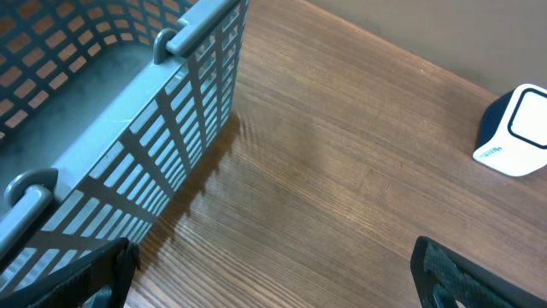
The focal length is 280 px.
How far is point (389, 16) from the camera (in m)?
0.541
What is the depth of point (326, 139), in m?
0.464
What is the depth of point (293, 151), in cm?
44.8
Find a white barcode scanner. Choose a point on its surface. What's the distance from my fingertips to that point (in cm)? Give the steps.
Where the fingertips would meet: pixel (271, 252), depth ≈ 9.5 cm
White barcode scanner: pixel (511, 139), depth ≈ 42.6 cm
Ahead = object depth − fingertip depth = 42.6 − 9.5 = 33.1 cm
Right of the fingertips ≈ 37.0 cm
Down from the fingertips ≈ -5.7 cm
Distance = √(ahead² + right² + down²) = √(33.1² + 37.0² + (-5.7)²) = 50.0 cm
